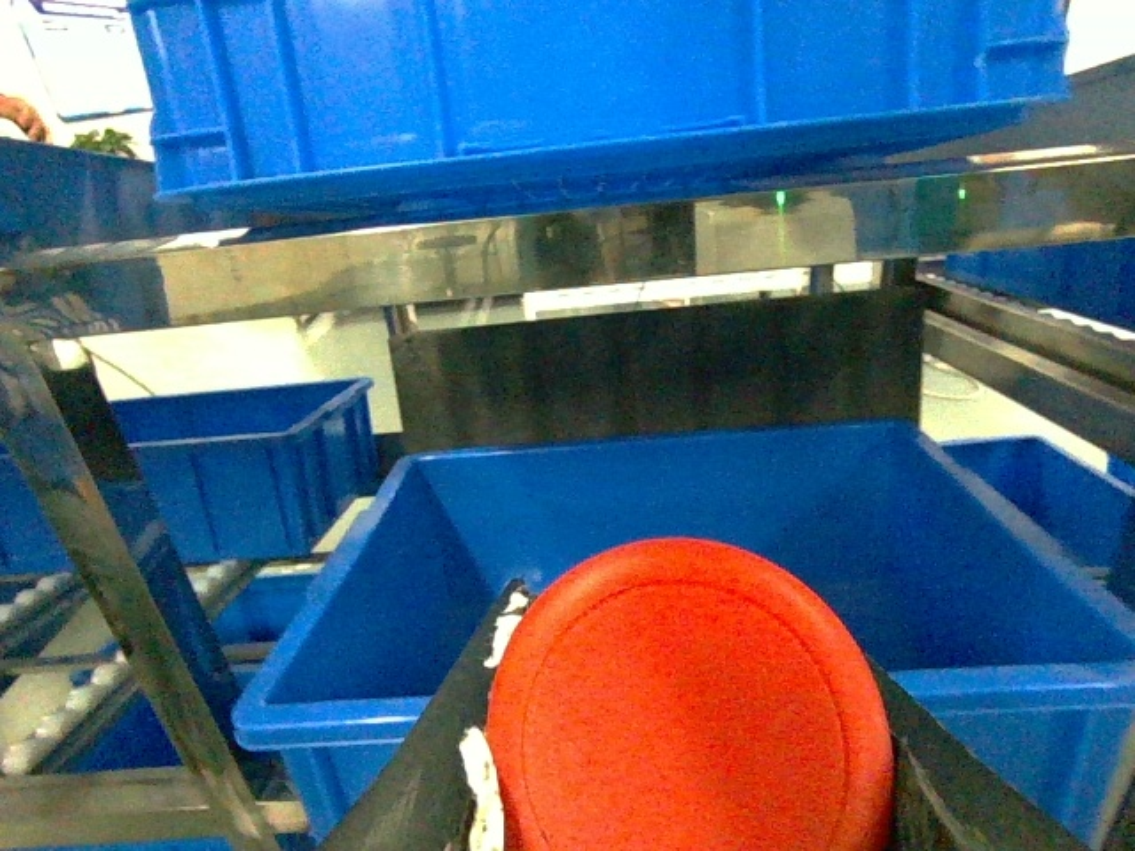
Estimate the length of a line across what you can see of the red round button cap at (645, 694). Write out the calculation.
Actual size ~ 3.6 cm
Edge pixels: (490, 694), (880, 694)
Apparent size = 880 - 490 = 390 px
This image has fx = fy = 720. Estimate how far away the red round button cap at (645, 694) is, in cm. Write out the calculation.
Depth = focal length * actual size / apparent size = 720 * 3.6 / 390 = 6.6 cm
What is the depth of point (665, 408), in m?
0.635
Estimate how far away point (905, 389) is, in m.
0.629
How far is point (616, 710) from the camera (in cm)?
6.7
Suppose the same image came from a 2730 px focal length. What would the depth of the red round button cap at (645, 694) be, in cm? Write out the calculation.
Depth = focal length * actual size / apparent size = 2730 * 3.6 / 390 = 25.2 cm
